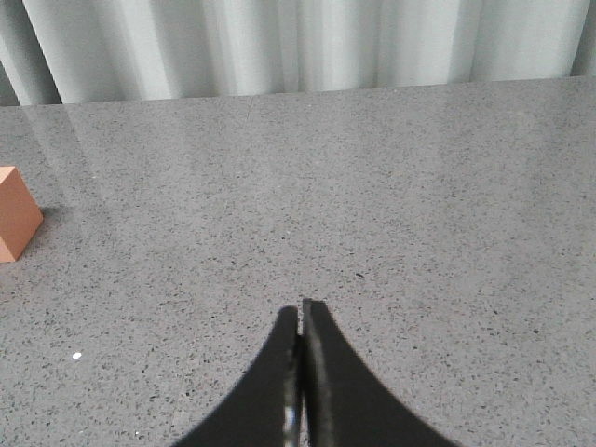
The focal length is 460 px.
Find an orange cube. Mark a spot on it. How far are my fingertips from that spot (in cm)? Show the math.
Where the fingertips would meet: at (306, 338), depth: about 11.7 cm
Orange cube: at (21, 218), depth: about 41.5 cm
Forward = object depth - fingertip depth = 41.5 - 11.7 = 29.8 cm
Right of the fingertips: about -24.8 cm
Down from the fingertips: about -2.7 cm
Straight-line distance = sqrt(forward^2 + right^2 + down^2) = sqrt(29.8^2 + (-24.8)^2 + (-2.7)^2) = 38.9 cm
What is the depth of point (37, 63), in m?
0.658
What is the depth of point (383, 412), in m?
0.069
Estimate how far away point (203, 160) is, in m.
0.516
